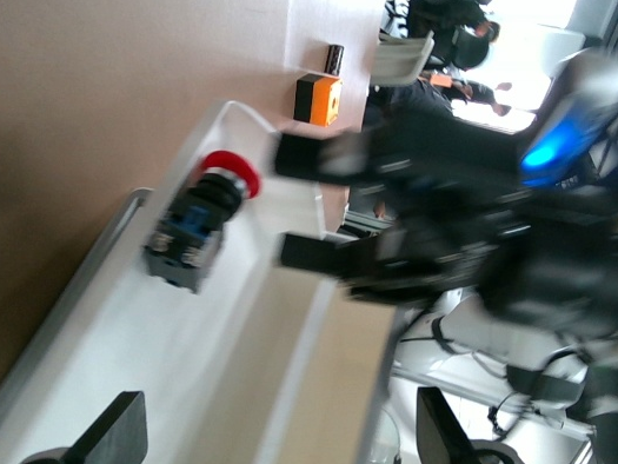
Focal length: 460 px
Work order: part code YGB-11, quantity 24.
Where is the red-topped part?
It is in the white tray.

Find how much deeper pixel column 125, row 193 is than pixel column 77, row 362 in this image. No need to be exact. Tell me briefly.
10 inches more distance.

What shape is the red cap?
The red cap is round.

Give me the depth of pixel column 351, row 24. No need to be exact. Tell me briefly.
Close to 42 inches.

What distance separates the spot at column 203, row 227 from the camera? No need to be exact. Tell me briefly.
10 inches from the camera.

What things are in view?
A part with a red cap, a white tray, an orange and black box, a small black cylinder, a black robot gripper, a chair and people in the background.

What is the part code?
YGB-11

